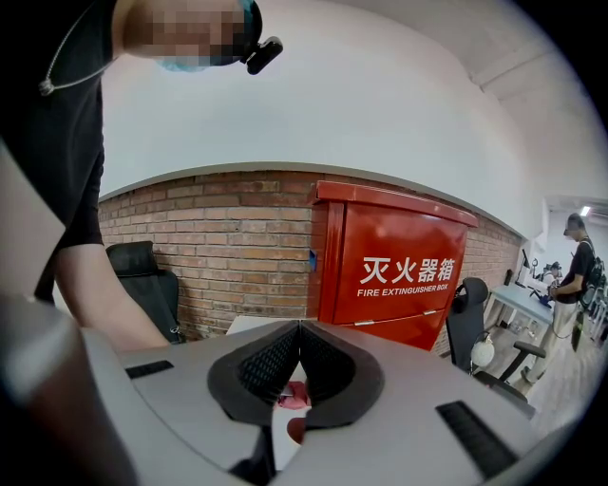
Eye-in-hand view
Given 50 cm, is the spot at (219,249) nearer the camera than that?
Nope

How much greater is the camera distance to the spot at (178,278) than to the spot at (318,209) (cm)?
Just about 37 cm.

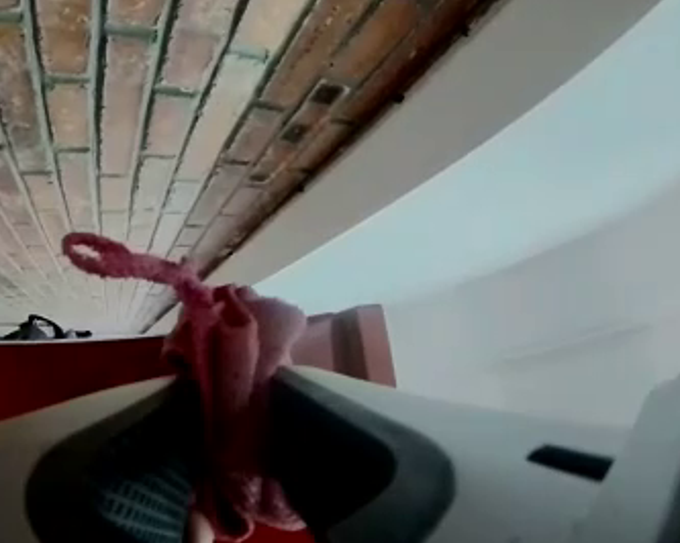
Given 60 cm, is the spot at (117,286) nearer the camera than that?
Nope

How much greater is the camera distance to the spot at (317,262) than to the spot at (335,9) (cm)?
Just about 30 cm.

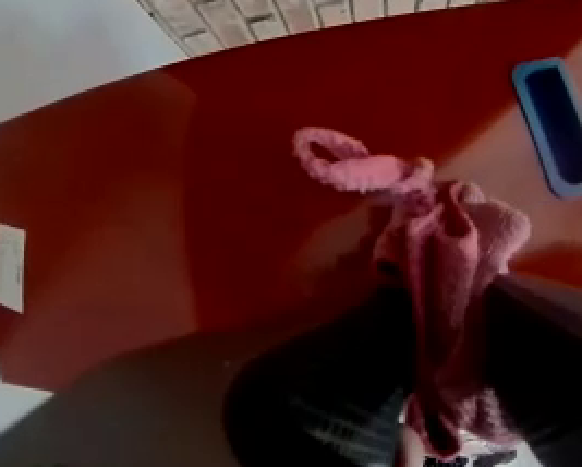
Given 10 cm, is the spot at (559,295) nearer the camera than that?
Yep

